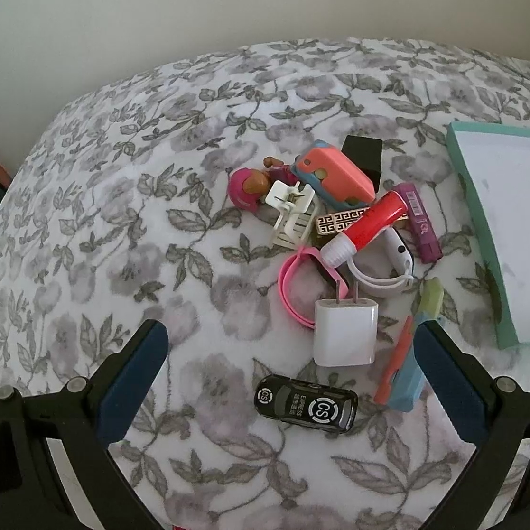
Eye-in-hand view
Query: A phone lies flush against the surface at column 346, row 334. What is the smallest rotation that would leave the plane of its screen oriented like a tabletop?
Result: 28 degrees
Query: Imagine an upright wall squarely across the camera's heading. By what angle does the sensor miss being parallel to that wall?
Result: 62 degrees
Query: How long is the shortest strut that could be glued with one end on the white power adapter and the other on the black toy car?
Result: 1.3 centimetres
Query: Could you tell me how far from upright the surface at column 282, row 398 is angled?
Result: 68 degrees
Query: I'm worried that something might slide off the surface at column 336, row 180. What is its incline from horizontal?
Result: 69 degrees
